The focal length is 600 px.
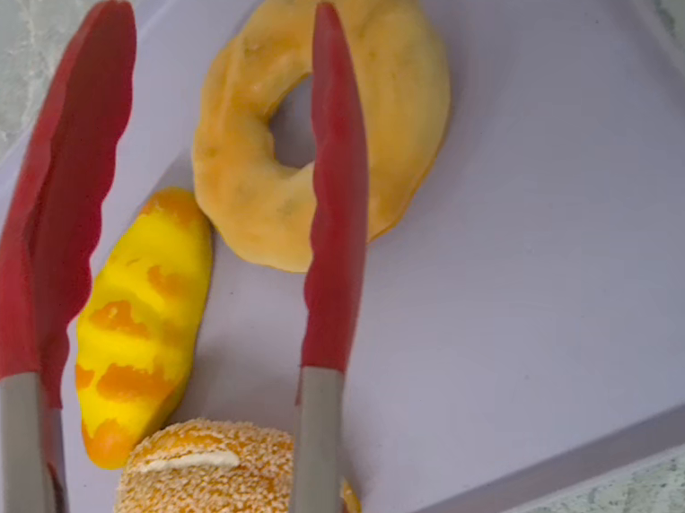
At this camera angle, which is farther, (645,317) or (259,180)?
(259,180)

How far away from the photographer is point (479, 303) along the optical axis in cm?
24.1

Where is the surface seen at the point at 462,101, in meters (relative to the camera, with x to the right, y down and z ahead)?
(0.039, -0.050, 0.257)

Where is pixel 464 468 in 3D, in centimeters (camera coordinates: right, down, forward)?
(4.3, 7.4, 23.2)

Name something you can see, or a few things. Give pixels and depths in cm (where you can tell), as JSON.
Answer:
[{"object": "striped loaf", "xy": [147, 322], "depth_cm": 25.5}, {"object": "ring bagel", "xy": [408, 99]}, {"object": "lilac tray", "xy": [558, 286], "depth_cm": 23.4}, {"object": "sesame bun", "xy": [204, 510], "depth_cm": 20.8}]

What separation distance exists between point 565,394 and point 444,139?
0.305 ft

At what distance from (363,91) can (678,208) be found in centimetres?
10.4

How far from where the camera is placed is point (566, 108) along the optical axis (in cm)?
24.4

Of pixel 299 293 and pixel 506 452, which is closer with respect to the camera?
pixel 506 452

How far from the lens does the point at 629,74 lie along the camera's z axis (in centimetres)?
23.9

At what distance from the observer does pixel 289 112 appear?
281mm

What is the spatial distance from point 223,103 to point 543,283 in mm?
138

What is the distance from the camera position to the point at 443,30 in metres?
0.26

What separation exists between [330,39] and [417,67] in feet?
0.32

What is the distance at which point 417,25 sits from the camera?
0.24 m

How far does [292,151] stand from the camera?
27.8 centimetres

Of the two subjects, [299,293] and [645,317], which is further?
[299,293]

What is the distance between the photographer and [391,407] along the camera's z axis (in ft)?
0.81
